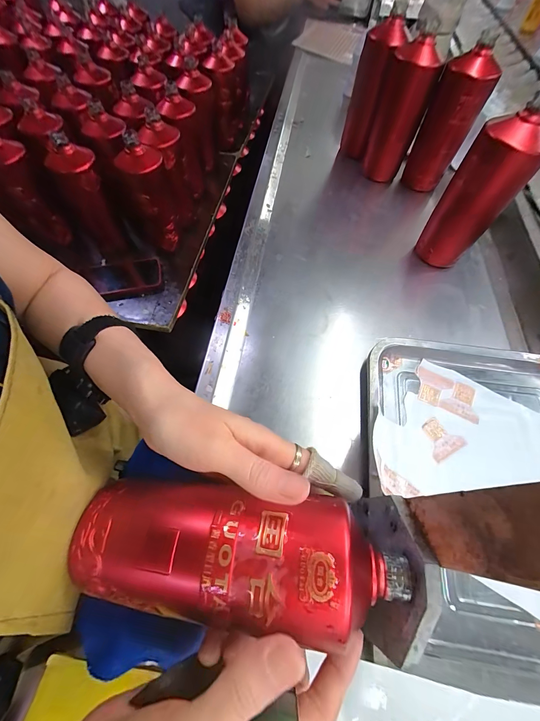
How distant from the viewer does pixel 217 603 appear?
6.41 inches

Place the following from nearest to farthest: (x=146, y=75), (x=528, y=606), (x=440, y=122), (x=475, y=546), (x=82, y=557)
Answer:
(x=475, y=546), (x=82, y=557), (x=528, y=606), (x=440, y=122), (x=146, y=75)

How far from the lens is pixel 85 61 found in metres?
0.648

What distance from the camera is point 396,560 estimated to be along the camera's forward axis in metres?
0.189

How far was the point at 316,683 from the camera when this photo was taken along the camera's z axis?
173 mm

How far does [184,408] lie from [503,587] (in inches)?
13.45

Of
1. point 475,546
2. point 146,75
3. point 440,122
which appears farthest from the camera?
point 146,75

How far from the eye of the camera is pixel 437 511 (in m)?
0.183

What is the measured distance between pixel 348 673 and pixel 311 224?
555 mm

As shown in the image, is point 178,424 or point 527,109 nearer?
point 178,424

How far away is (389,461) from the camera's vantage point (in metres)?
0.319

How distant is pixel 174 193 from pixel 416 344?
0.570 metres

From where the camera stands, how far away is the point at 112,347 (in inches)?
9.59

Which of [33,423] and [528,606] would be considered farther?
[528,606]

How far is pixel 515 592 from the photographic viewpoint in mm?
273

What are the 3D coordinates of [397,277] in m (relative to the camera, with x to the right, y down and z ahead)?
(0.209, -0.136, 0.478)

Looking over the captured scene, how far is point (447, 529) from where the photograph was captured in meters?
0.171

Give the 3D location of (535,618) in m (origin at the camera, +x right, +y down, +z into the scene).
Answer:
(0.241, 0.233, 0.265)

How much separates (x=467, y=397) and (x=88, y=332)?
1.394 feet

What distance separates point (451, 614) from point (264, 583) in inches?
8.93

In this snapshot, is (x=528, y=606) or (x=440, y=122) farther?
(x=440, y=122)

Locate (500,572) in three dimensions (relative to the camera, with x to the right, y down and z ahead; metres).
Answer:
(0.105, 0.097, 0.134)

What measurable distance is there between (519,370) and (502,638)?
0.929 feet
